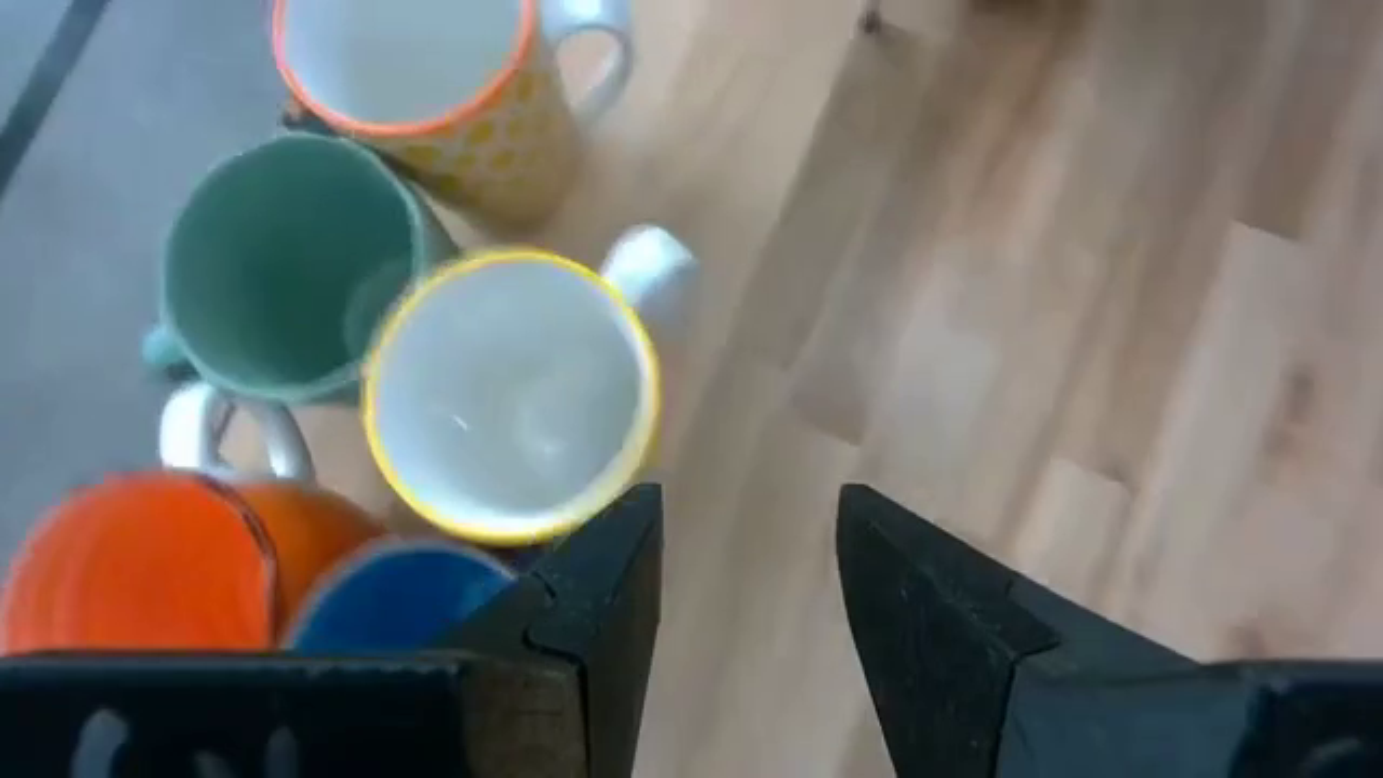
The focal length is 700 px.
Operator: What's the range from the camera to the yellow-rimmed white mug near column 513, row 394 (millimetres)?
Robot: Around 222 mm.
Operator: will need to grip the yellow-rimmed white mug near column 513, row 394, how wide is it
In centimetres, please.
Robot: Looks like 8.5 cm.
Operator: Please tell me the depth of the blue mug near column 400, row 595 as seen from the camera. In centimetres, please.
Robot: About 21.1 cm from the camera.
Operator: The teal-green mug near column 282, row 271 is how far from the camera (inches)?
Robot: Estimated at 10.2 in.
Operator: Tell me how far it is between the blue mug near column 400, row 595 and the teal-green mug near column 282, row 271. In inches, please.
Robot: 5.3 in or so.
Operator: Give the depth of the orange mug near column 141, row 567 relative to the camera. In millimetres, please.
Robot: I'd estimate 213 mm.
